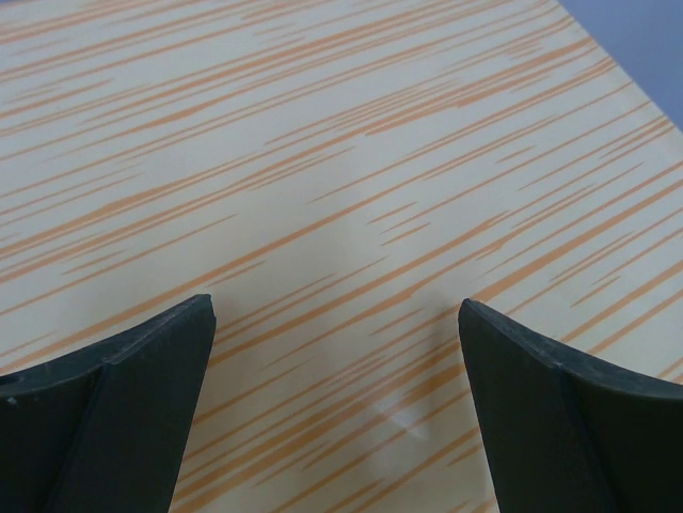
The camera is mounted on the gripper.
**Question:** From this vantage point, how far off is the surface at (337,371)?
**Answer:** 148 millimeters

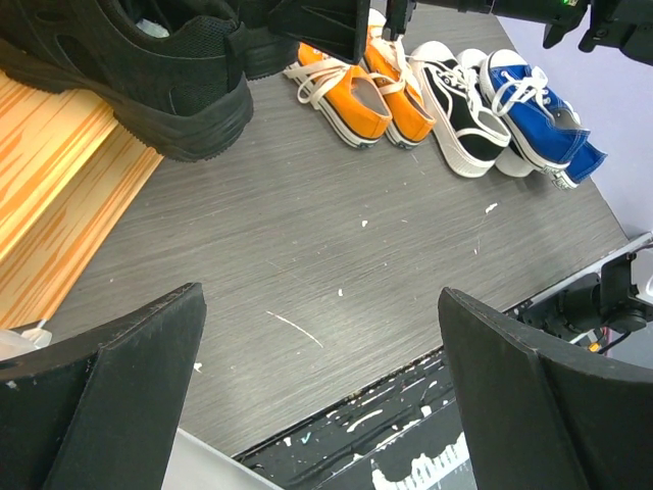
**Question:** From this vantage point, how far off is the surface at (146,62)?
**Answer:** 257 millimeters

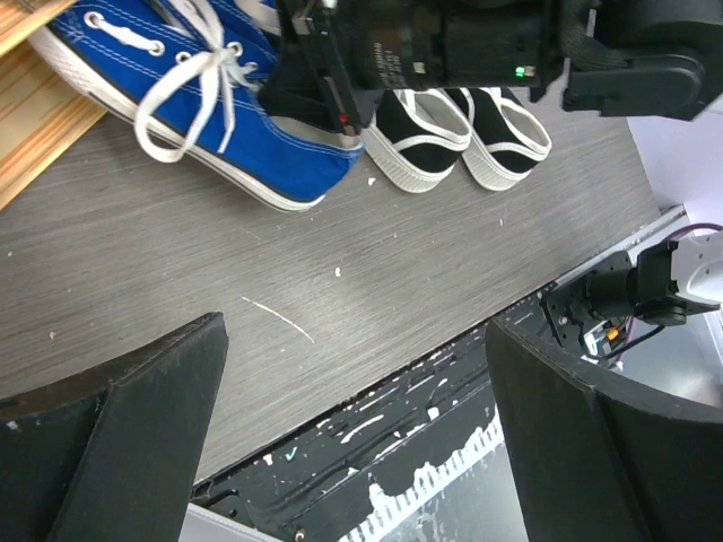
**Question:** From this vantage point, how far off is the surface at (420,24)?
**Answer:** 230 millimeters

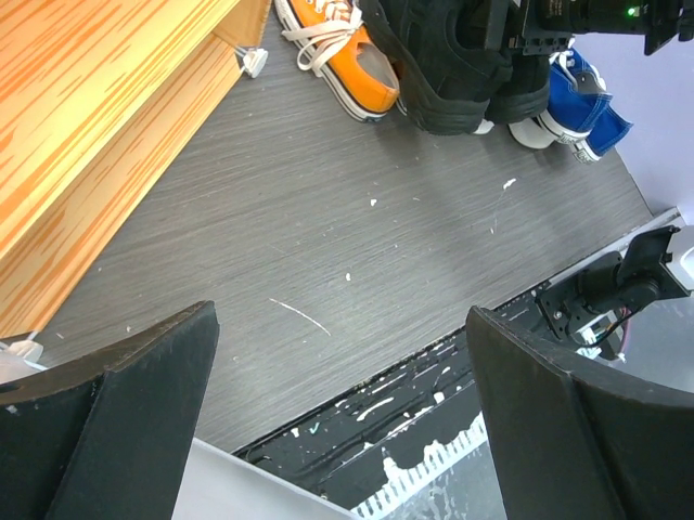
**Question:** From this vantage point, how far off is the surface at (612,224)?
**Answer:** 702 millimeters

